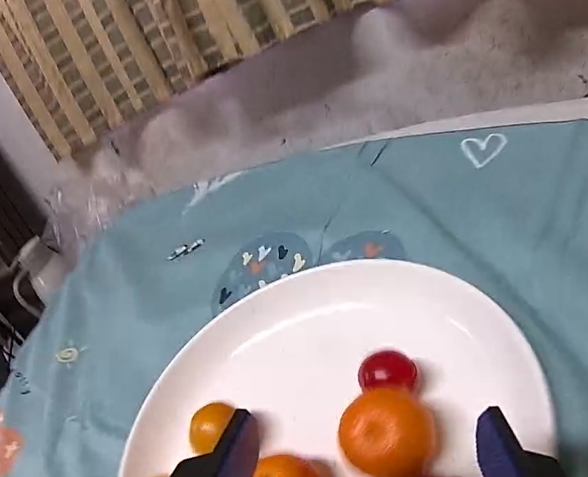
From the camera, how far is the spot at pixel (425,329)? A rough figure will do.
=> 234 millimeters, roughly.
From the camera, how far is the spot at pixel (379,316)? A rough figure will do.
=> 260 millimeters, roughly.
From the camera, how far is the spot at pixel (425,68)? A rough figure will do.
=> 838 millimeters, roughly.
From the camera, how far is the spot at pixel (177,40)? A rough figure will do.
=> 747 millimeters, roughly.
